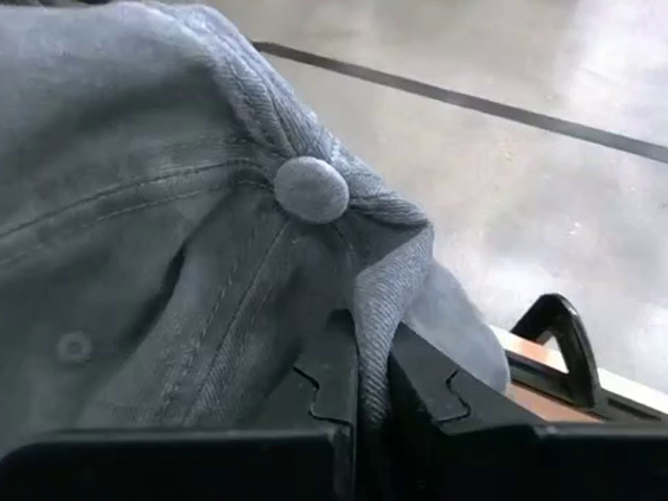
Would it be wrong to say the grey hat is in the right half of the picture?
Yes

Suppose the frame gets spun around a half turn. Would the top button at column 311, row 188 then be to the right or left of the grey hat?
Left

